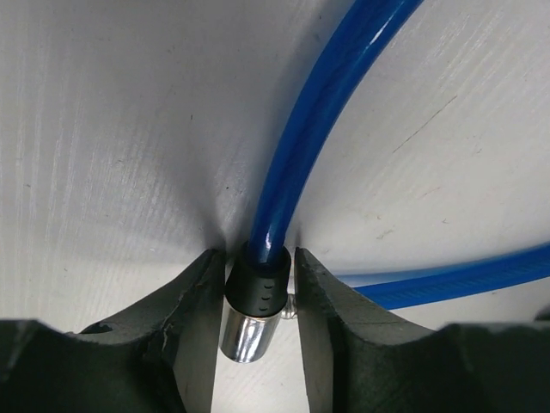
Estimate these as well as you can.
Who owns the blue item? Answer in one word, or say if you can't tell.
Unknown

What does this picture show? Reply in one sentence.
A black two-fingered gripper is positioned around the black and shiny metal end of a blue cable-like loop lying on a pale, scratched surface.

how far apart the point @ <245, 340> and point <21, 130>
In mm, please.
109 mm

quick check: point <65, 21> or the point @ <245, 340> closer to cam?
point <65, 21>

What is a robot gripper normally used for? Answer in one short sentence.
It is used to grasp, hold and move objects.

